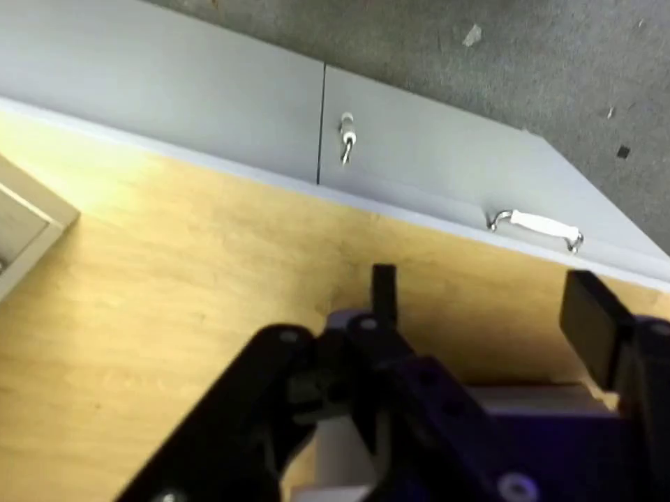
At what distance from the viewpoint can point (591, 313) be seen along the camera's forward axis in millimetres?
138

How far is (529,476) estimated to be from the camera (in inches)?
2.68

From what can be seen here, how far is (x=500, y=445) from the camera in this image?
0.244ft

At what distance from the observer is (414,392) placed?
9.0 cm

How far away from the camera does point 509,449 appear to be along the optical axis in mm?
73

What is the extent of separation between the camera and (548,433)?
88 mm

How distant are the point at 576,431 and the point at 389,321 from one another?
0.165 ft

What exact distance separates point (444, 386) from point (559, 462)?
0.073ft

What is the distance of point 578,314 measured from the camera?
14.8 centimetres

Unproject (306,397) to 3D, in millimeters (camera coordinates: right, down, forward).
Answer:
(-6, 33, 115)

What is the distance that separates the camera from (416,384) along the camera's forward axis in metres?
0.092

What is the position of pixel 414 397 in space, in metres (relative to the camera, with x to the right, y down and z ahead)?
(0.014, 0.026, 0.089)

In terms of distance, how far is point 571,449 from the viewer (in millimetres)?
84

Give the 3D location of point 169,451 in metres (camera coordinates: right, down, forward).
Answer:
(-0.027, 0.032, 0.085)

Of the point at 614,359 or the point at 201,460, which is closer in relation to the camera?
the point at 201,460

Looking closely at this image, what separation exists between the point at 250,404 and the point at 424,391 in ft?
0.104

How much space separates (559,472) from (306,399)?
56 millimetres

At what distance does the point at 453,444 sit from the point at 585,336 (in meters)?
0.087
